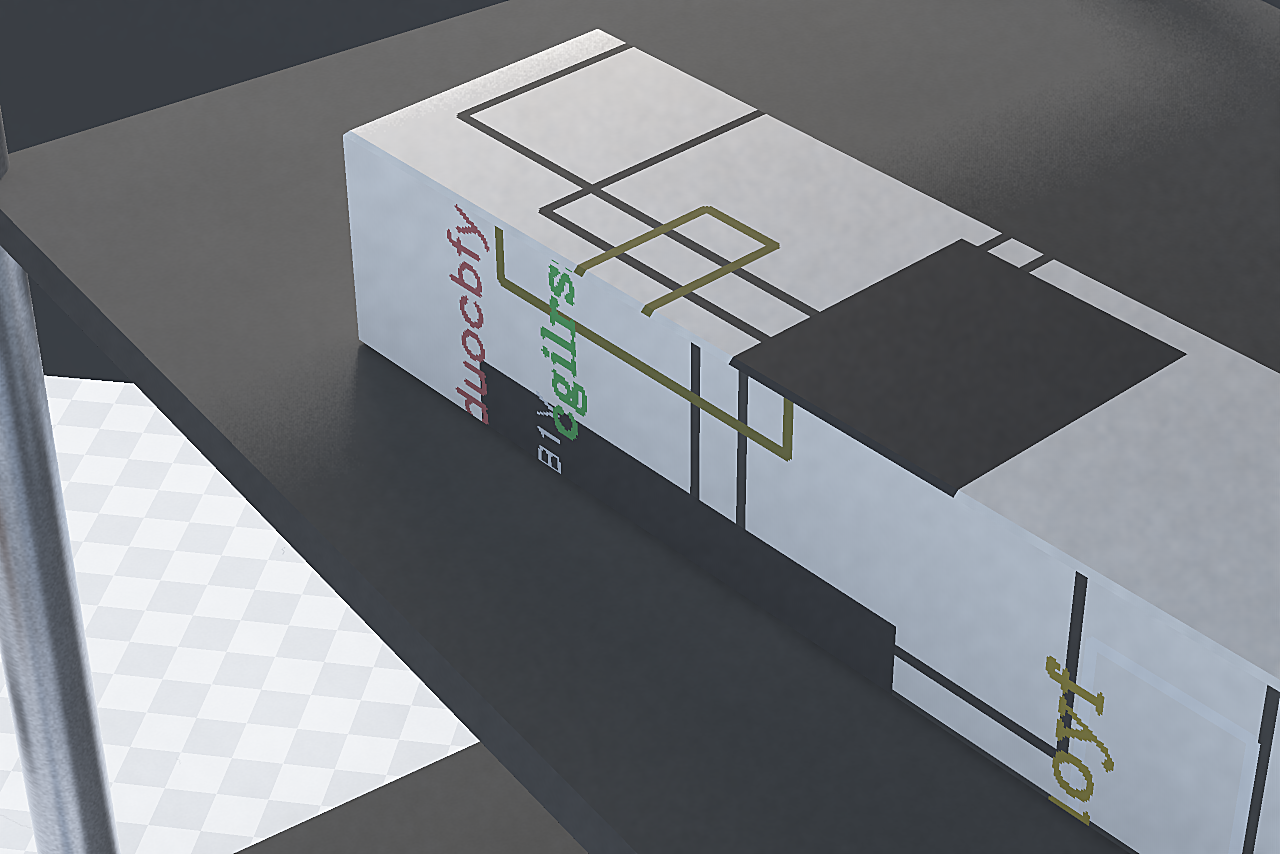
Is it the spot at pixel (12,745) or the spot at pixel (831,455) that's farther from the camera? Reply in plain English. The spot at pixel (12,745) is the more distant one.
Distance from the spot at pixel (690,196) to the spot at pixel (12,745)? Round it. Reply in plain English. roughly 12 in
Depth of the spot at pixel (584,389) from the viewer? Round it. Reply in plain English. Looks like 15 in.
